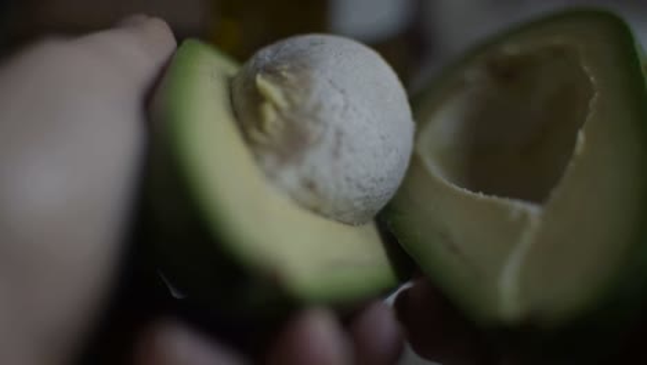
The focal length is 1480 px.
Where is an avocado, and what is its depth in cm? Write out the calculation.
Position in the image: (241, 210)
Edge pixels: (152, 103), (335, 307)
Apparent span = √((335 - 152)² + (307 - 103)²) = 274 px
True span ≈ 6.2 cm
Depth = focal length × true span / apparent span = 1480 × 6.2 / 274 = 33.5 cm
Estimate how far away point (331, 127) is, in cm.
35.2
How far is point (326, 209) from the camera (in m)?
0.353
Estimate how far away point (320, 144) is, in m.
0.351
